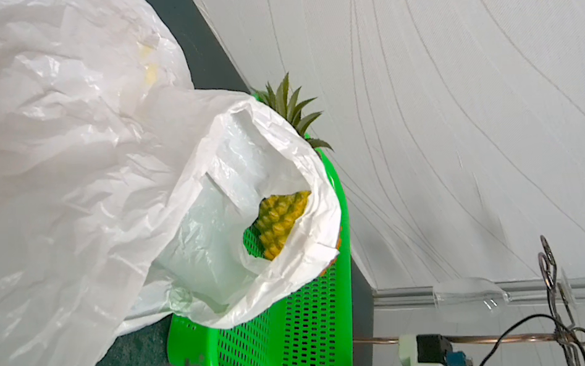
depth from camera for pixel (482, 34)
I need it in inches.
25.3
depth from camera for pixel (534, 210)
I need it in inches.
34.0
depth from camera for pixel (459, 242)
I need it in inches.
37.4
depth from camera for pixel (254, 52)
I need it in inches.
27.0
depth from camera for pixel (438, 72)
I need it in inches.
27.1
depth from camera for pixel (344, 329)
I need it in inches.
22.9
